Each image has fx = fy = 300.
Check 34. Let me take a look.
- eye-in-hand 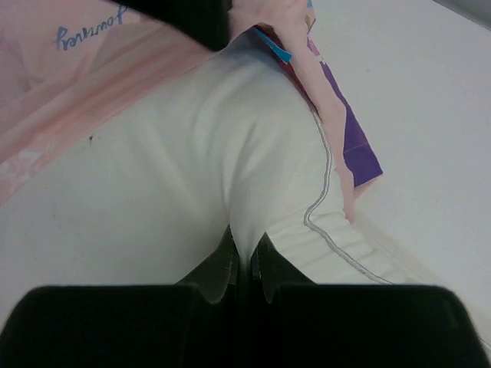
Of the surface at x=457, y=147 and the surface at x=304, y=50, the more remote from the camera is the surface at x=457, y=147.
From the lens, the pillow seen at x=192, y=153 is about 15.8 centimetres away.
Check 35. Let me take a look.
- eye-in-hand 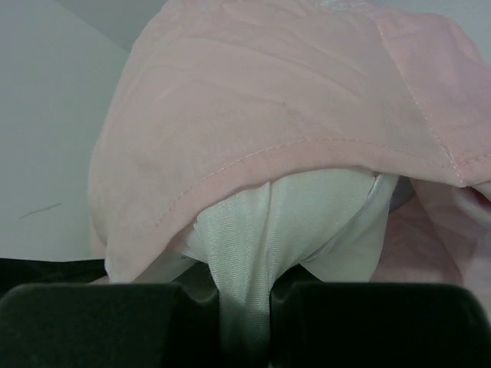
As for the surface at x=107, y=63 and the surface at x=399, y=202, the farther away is the surface at x=107, y=63.
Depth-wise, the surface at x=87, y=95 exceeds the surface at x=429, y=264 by 42.3 centimetres.
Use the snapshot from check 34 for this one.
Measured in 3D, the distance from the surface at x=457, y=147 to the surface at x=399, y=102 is 9.0 centimetres.
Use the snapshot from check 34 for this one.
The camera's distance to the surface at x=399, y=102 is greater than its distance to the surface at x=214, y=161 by 24.8 centimetres.
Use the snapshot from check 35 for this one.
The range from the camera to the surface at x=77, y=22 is 66.4 centimetres.
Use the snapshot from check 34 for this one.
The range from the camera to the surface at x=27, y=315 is 3.2 centimetres.
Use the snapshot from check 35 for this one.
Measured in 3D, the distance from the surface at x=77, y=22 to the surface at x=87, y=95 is 16.3 centimetres.
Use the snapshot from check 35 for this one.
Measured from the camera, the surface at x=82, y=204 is 63.8 centimetres away.
